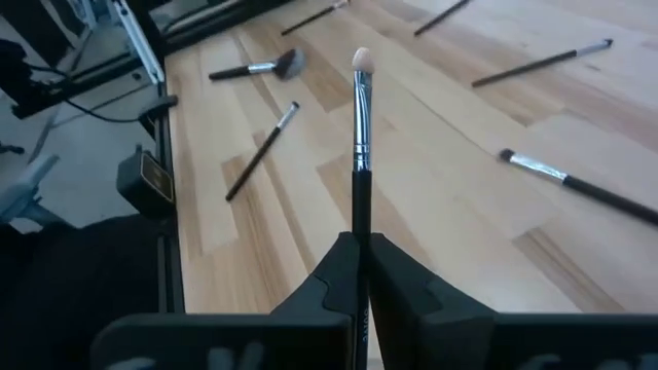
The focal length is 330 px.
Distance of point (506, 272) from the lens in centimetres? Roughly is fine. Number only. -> 21
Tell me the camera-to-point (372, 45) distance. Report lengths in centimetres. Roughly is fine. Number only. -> 46
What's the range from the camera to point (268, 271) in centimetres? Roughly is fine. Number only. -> 26
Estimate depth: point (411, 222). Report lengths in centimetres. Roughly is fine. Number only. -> 26
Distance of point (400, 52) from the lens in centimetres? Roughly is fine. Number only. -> 43
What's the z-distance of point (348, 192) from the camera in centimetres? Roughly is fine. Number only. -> 29
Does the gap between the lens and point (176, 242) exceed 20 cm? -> yes
